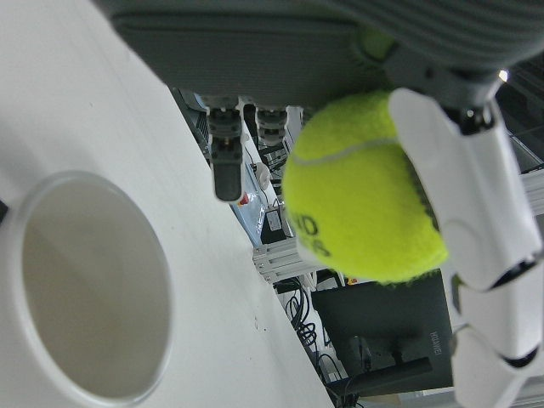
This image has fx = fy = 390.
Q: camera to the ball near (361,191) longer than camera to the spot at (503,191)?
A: Yes
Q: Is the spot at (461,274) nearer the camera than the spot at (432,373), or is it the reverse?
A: The spot at (461,274)
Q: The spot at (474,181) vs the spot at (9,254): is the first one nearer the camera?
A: Yes
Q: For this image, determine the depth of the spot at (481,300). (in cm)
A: 7.7 cm
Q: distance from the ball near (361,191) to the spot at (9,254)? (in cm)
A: 11.3 cm
